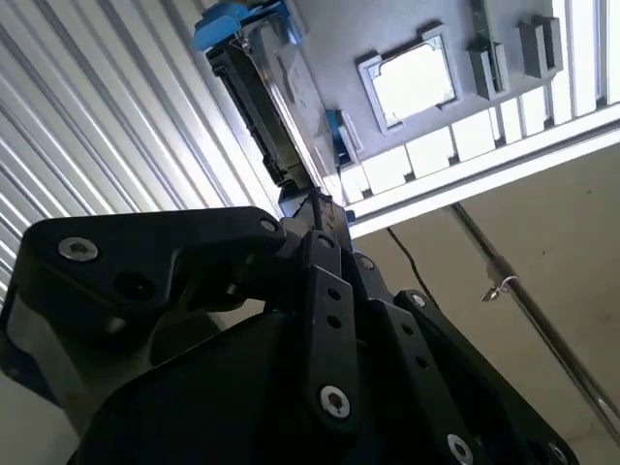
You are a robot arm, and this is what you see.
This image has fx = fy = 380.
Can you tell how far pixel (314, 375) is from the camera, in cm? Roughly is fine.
Pixel (314, 375) sits about 7 centimetres away.

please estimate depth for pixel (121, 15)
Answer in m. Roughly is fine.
Its depth is about 0.27 metres.

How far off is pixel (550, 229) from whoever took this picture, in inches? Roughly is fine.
Maybe 52 inches.

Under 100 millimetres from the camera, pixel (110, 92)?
No.

